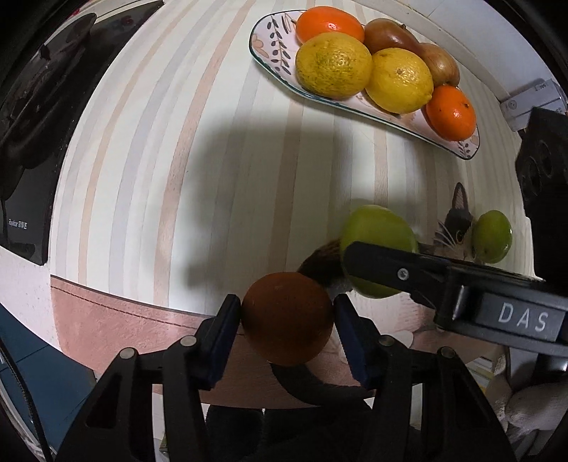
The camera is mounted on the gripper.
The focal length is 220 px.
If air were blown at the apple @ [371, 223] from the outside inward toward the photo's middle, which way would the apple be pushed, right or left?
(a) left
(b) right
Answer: (a) left
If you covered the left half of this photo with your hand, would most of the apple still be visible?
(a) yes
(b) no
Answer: (a) yes
